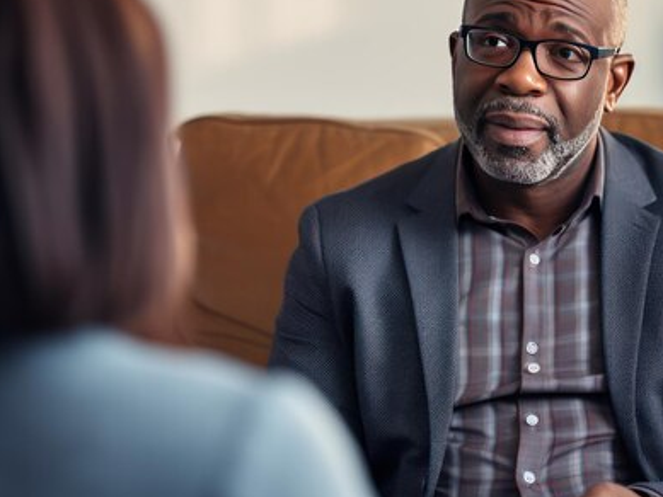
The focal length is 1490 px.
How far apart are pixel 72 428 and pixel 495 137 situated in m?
1.40

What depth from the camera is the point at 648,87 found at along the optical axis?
14.3 ft

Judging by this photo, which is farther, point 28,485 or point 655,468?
point 655,468

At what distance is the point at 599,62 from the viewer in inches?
79.7

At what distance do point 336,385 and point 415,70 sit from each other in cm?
215

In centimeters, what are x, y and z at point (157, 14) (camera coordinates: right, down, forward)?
(-9, -12, 75)

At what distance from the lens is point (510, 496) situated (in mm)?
1929

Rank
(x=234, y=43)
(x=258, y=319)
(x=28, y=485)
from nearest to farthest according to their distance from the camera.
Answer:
1. (x=28, y=485)
2. (x=258, y=319)
3. (x=234, y=43)

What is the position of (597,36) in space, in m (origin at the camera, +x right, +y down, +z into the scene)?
(0.36, -0.29, 2.02)

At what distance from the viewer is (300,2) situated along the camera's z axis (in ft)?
12.9

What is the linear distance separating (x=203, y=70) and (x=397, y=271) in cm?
194

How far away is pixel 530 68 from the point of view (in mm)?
1992

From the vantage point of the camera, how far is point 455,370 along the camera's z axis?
6.45 ft

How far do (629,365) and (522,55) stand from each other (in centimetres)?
44

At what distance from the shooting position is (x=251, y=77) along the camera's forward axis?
392 cm

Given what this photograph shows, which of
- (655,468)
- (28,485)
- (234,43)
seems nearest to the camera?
(28,485)

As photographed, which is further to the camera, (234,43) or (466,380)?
(234,43)

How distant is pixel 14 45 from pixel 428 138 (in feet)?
5.80

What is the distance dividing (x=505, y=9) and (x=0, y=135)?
1.42m

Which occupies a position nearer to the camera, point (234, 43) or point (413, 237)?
point (413, 237)

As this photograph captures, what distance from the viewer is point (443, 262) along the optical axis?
202 cm

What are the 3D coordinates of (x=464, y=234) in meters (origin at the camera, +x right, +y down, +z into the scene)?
(0.18, -0.02, 2.07)

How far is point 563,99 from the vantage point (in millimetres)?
2006
